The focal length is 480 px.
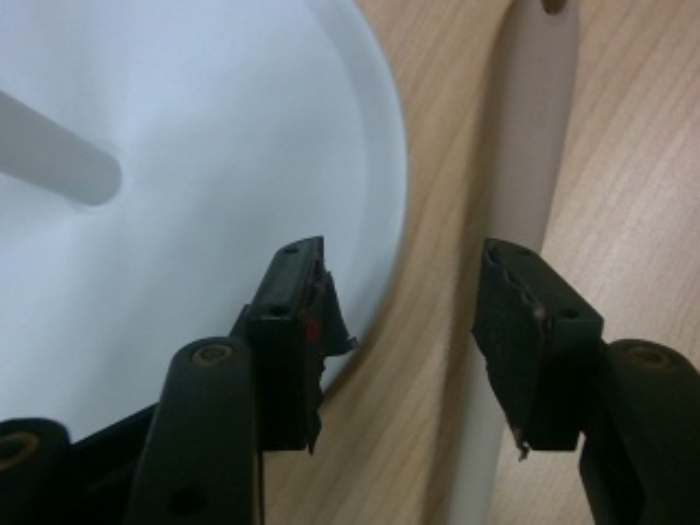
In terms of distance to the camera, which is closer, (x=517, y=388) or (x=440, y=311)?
(x=517, y=388)

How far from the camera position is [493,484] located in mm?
153

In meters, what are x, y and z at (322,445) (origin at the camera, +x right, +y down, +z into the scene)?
(-0.009, 0.061, 0.158)

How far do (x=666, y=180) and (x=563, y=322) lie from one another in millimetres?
118

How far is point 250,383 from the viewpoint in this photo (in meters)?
0.067

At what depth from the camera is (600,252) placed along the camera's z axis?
155mm

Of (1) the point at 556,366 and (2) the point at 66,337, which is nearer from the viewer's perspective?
(1) the point at 556,366

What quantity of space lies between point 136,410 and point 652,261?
6.91 inches

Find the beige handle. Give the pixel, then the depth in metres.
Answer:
(523, 132), 0.145 metres

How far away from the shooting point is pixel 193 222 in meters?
0.158

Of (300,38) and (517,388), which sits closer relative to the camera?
(517,388)

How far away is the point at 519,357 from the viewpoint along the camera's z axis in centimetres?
8.0

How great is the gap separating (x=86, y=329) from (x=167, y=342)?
2.8 cm

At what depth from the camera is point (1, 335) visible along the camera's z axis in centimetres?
16.0

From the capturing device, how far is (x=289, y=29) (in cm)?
15.9

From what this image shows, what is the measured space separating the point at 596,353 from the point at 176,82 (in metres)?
0.152

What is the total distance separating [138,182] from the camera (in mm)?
160

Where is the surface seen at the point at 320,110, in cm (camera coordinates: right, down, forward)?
(-1.0, -5.0, 15.6)
